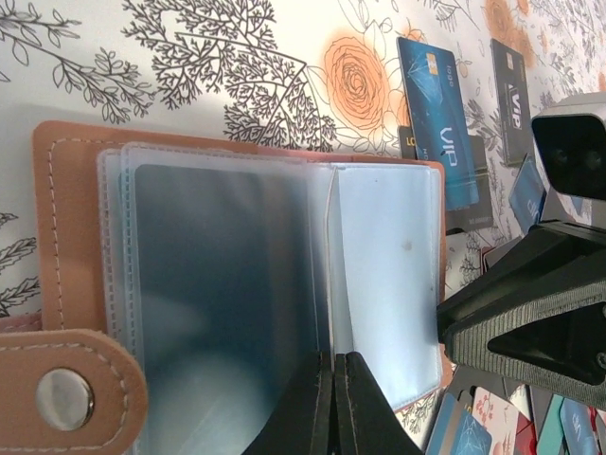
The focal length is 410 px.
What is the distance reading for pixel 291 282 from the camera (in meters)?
0.123

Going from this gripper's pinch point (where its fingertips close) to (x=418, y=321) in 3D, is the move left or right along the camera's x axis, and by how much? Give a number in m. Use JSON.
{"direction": "right", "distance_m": 0.039}

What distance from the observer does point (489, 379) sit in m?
0.219

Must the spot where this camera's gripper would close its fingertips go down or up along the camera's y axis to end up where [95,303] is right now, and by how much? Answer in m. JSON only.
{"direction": "up", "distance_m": 0.017}

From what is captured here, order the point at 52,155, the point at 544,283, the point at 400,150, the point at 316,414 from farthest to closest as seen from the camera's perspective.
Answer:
the point at 400,150 > the point at 544,283 > the point at 52,155 > the point at 316,414

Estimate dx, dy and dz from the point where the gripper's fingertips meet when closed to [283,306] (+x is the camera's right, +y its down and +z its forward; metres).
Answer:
(-0.013, -0.011, 0.026)

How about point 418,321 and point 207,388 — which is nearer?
point 207,388

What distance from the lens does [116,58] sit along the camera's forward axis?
109mm

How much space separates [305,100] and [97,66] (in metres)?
0.069

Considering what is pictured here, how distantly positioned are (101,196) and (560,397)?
322 mm

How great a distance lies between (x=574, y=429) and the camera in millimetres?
293

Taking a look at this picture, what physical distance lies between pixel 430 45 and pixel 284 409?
0.202 m

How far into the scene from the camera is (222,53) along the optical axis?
0.129 m

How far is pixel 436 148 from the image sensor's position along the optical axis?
20.2cm

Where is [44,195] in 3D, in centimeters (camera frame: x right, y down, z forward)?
(-5.5, -0.7, 9.0)

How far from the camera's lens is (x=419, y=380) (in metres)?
0.163

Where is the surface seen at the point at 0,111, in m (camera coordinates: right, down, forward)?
(-0.066, -0.025, 0.092)

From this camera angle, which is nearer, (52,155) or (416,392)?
(52,155)

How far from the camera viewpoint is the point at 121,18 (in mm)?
110

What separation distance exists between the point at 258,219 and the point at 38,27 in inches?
2.70

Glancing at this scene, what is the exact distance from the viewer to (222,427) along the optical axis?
10.8 centimetres

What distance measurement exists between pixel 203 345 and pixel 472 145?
0.621 ft

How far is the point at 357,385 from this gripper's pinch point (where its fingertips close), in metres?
0.023

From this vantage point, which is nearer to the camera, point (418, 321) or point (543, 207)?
point (418, 321)

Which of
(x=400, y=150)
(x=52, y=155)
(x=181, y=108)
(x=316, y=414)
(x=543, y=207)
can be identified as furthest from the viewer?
(x=543, y=207)

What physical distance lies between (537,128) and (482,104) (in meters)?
0.066

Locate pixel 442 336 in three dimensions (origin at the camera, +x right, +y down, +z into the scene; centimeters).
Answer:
(5.8, 4.6, 16.7)
